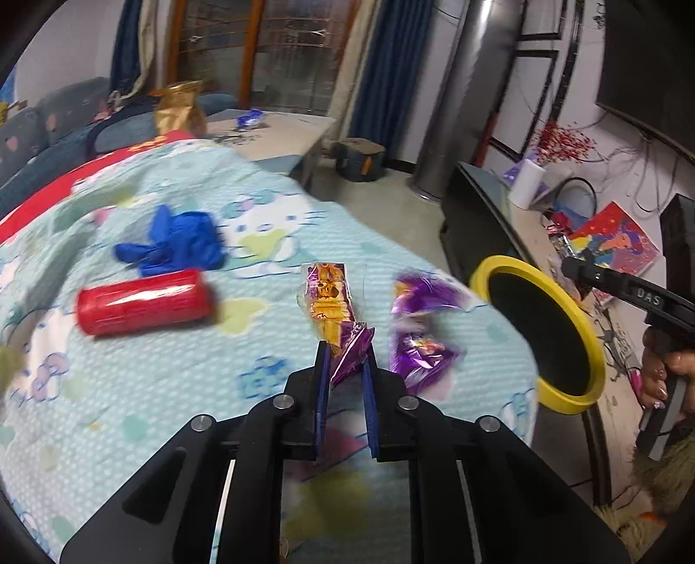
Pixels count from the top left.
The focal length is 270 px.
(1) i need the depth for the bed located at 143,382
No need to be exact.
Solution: Somewhere near 11 cm.
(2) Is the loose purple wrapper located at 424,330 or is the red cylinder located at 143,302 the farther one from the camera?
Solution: The farther one is the loose purple wrapper.
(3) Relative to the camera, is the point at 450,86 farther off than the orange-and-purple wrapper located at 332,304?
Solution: Yes.
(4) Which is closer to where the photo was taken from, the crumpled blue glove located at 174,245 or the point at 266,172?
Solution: The crumpled blue glove located at 174,245 is in front.
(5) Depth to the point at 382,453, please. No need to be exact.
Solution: Estimated at 6 cm.
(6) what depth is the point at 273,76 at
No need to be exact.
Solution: About 169 cm from the camera.
